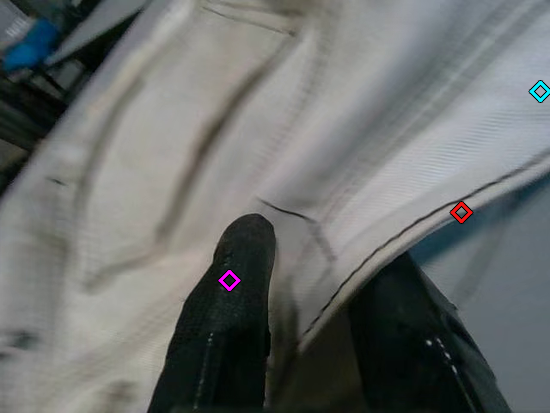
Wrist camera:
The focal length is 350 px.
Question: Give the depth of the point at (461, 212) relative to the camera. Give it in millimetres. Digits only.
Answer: 72

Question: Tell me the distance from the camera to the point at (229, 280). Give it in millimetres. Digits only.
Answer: 66

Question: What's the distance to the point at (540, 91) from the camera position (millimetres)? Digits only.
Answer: 79

